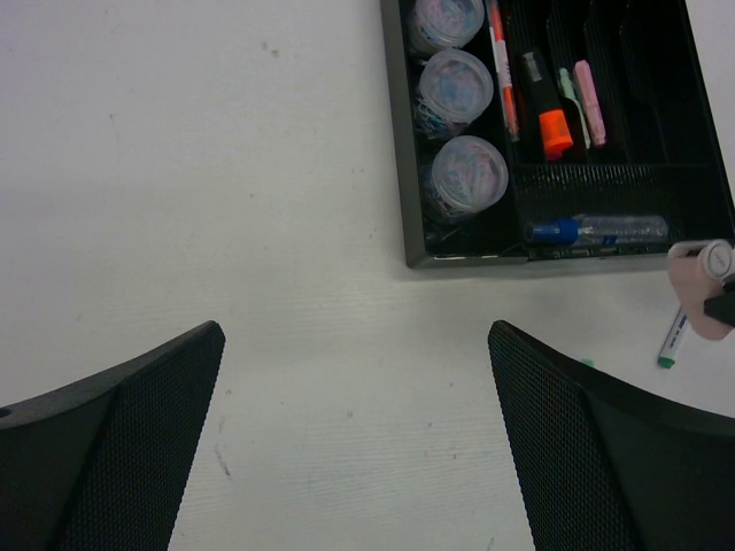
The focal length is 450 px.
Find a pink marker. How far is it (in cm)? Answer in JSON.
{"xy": [588, 102], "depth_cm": 41.9}
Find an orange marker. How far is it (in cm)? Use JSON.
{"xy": [554, 121], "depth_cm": 38.9}
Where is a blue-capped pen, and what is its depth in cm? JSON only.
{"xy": [597, 230], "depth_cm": 38.6}
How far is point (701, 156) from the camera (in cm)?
41.7
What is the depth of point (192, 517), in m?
0.311
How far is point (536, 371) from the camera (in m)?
0.106
